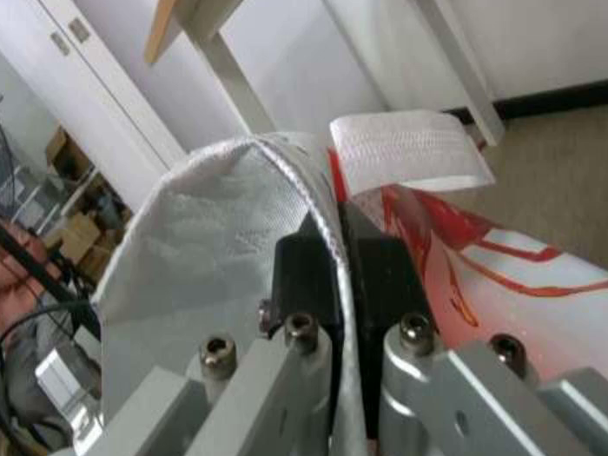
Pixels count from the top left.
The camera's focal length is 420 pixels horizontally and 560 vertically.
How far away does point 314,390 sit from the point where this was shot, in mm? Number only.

91

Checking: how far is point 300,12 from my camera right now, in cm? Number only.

134.8

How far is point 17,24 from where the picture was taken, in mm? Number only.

1011

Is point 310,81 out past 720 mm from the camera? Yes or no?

Yes.

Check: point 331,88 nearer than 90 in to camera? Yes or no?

Yes.

